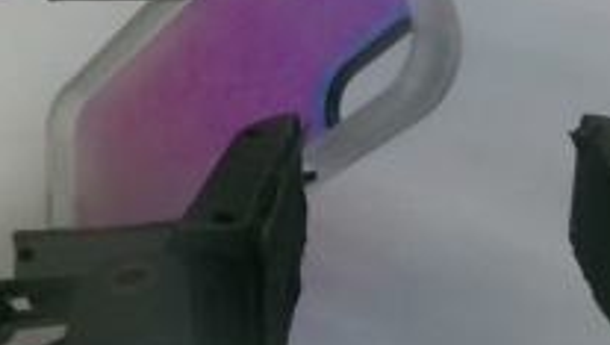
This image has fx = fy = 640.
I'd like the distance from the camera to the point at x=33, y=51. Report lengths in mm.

346 millimetres

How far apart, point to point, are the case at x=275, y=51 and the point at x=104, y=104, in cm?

8.2 centimetres

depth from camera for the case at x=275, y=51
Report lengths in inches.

5.5 inches

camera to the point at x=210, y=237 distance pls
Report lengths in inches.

2.8 inches

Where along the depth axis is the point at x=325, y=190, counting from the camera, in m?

0.240 metres

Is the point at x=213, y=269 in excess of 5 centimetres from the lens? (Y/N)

Y

